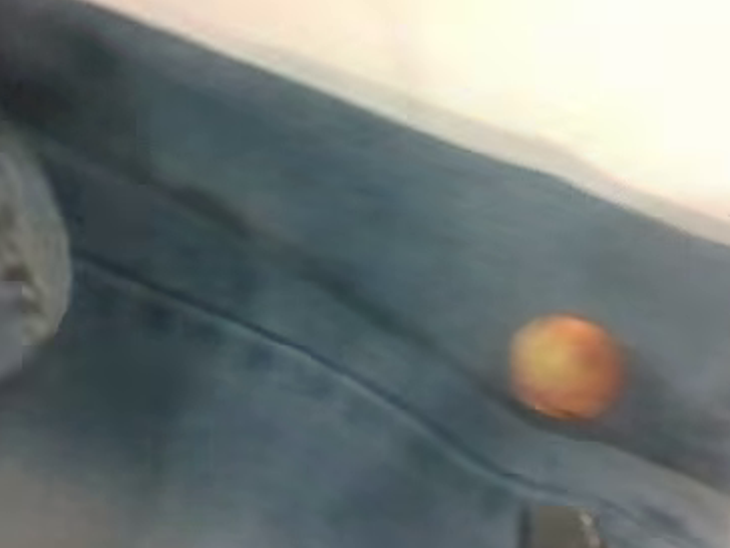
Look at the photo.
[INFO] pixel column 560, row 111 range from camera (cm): 33.4
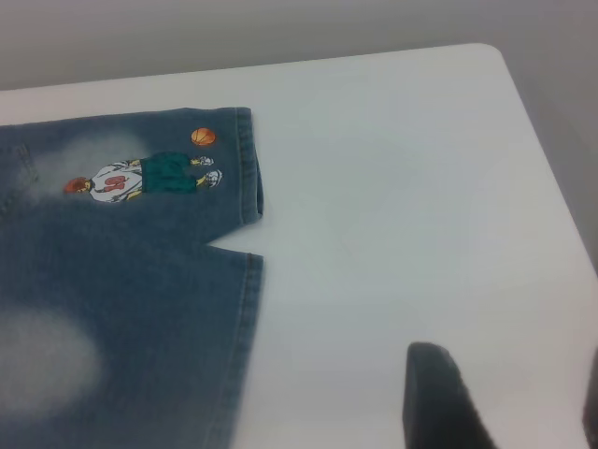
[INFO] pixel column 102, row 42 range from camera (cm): 76.2
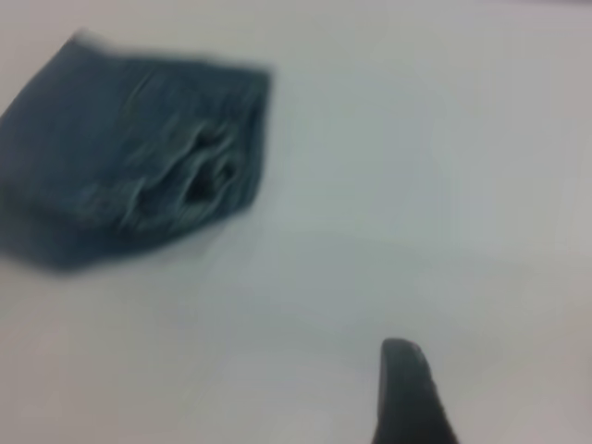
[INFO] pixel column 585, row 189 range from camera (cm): 51.3
